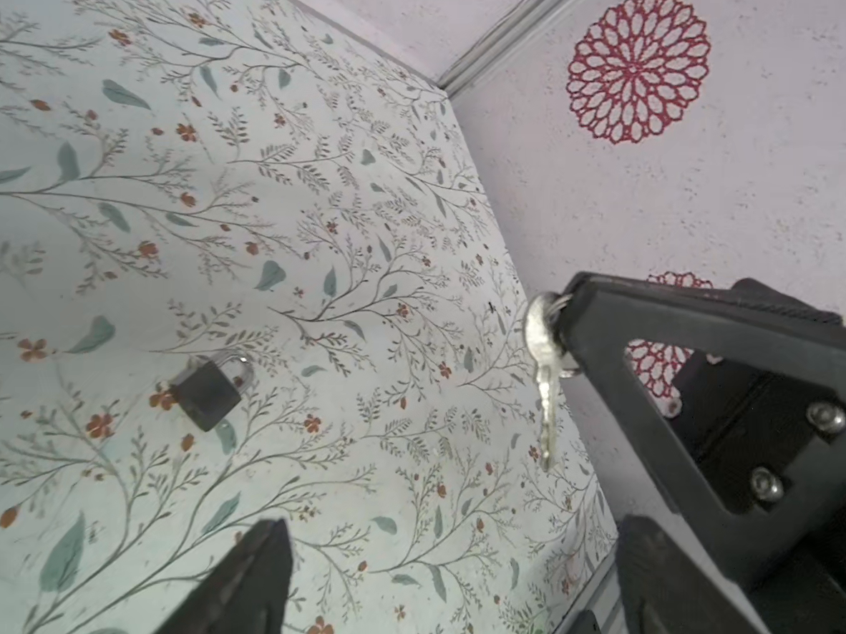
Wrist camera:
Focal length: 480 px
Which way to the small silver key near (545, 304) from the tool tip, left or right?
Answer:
I'd say right.
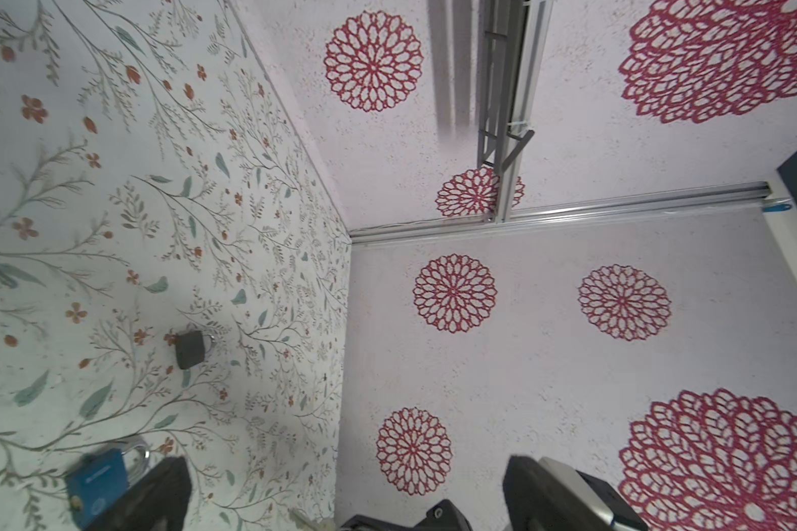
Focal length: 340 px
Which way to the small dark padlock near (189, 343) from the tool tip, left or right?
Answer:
I'd say left.
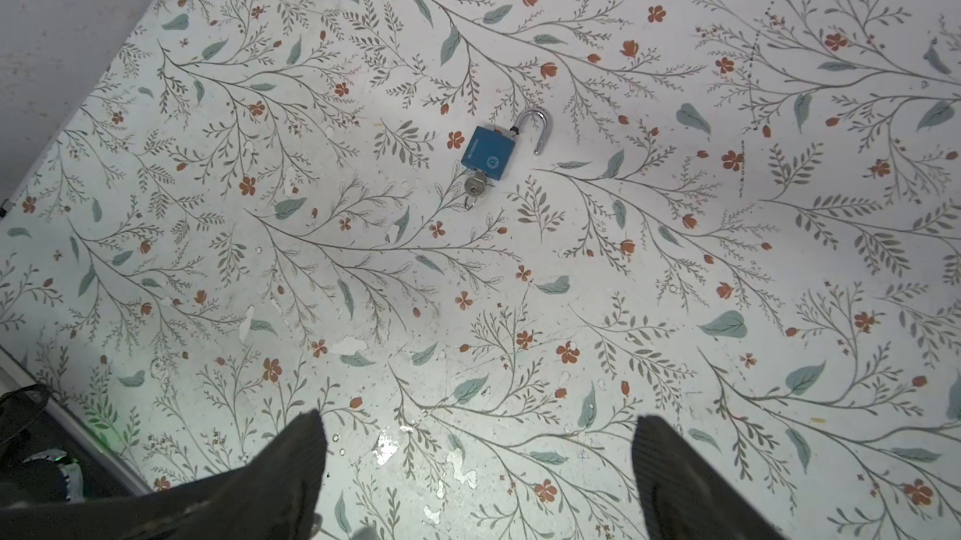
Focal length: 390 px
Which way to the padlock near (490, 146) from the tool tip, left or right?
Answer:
I'd say right.
